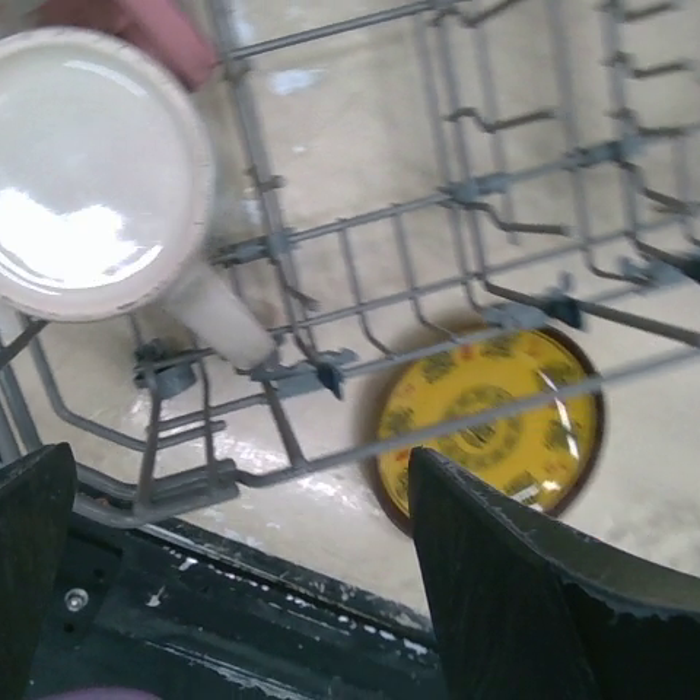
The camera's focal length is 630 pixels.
Prompt: Which side of the white mug do I put my fingers on to slide it farther from the gripper, left or right, in the camera view?
Response: right

Prompt: Which side of centre, right or left, is the only one the white mug is present in?
Response: left

